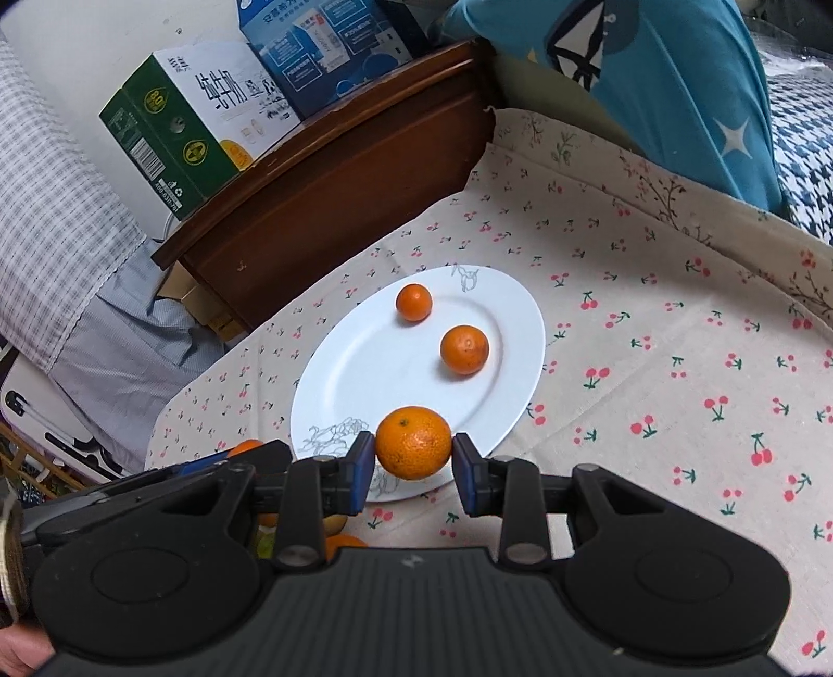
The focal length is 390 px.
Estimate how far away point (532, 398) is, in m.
0.225
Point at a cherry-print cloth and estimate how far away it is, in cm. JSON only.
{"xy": [686, 370], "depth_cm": 17.6}
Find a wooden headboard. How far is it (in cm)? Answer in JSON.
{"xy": [365, 165], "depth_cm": 41.0}
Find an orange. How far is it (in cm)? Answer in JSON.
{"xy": [412, 438], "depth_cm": 13.8}
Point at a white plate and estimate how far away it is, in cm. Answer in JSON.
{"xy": [380, 363], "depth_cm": 30.8}
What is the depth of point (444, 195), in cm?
44.7
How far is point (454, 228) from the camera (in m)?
0.395
